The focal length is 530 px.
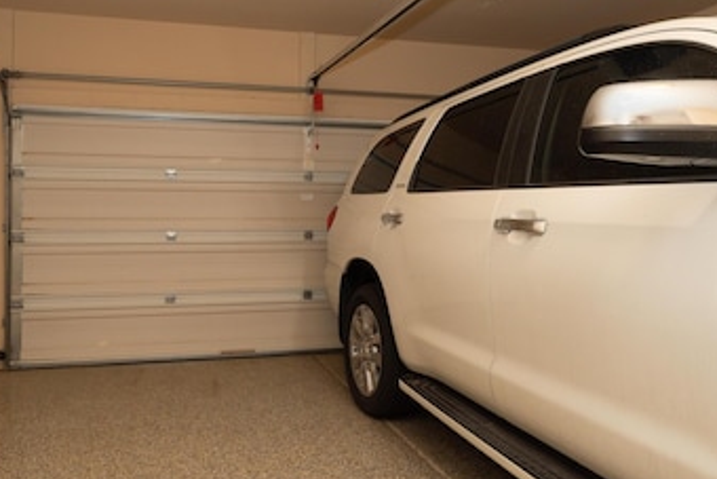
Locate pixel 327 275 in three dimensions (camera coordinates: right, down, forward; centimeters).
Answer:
(-24, 24, 372)

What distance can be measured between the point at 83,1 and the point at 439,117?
10.1ft

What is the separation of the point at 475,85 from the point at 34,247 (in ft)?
12.0

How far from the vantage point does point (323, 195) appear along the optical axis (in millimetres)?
4880

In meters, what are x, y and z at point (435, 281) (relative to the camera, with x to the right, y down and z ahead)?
(0.32, 0.18, 2.36)

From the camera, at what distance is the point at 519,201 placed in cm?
192

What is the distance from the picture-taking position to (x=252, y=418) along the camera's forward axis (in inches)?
126

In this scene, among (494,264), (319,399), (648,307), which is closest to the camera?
(648,307)

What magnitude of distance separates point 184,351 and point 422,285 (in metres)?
2.85

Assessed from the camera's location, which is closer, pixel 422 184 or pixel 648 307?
pixel 648 307

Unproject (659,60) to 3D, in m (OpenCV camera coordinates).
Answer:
(0.88, -0.54, 1.65)

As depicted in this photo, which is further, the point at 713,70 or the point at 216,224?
the point at 216,224

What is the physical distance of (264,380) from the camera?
13.1 ft

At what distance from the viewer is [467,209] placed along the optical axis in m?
2.20

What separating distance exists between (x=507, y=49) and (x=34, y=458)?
530 centimetres

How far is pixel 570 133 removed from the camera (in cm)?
187

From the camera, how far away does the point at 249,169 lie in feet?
15.1

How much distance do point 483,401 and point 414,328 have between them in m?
0.54

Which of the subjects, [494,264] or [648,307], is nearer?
[648,307]

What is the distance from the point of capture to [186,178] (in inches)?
174

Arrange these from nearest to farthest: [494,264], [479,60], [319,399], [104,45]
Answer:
[494,264] → [319,399] → [104,45] → [479,60]

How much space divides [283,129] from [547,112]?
3097mm

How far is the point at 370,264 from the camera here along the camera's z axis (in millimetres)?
3054
